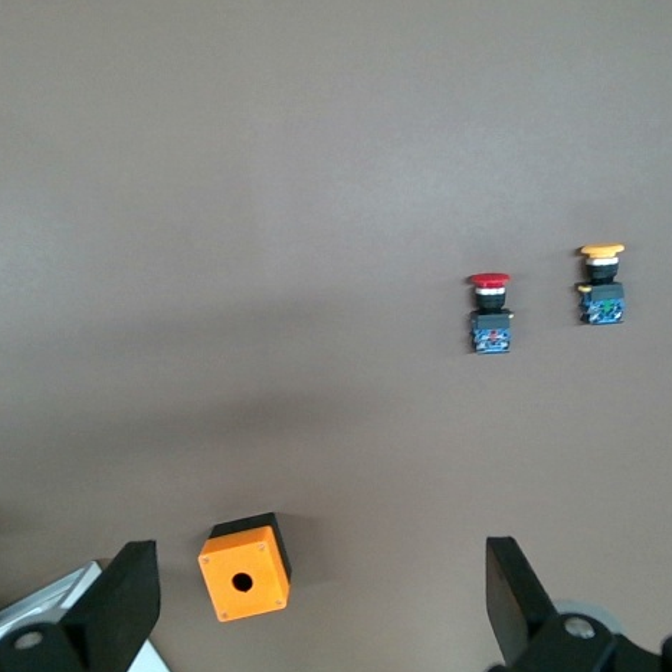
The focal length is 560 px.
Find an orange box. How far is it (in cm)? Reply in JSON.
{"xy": [245, 566], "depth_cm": 55.5}
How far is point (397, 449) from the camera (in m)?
0.599
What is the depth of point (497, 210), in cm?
55.0
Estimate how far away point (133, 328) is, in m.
0.574
